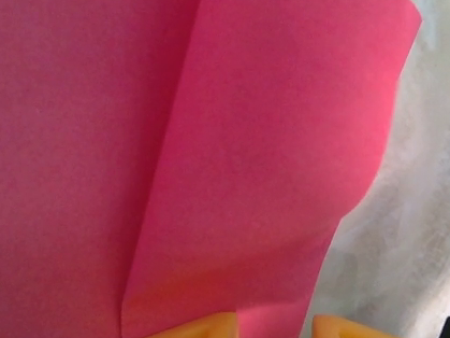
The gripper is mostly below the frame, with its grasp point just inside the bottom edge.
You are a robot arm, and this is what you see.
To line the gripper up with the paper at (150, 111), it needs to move 1.9 cm left.
